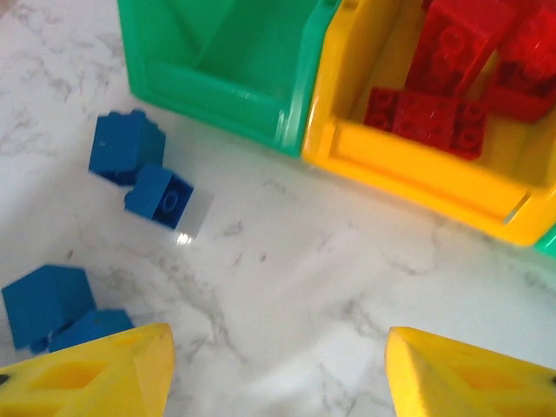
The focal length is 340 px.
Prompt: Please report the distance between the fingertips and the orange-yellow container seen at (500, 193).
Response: 4.9 inches.

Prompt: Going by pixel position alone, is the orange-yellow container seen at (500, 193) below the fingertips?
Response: No.

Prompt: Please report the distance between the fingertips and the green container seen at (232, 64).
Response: 8.3 inches.

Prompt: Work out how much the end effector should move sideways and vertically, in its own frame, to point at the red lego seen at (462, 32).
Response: 3.3 inches to the right, then 3.2 inches up.

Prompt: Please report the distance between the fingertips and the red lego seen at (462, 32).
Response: 6.3 inches.

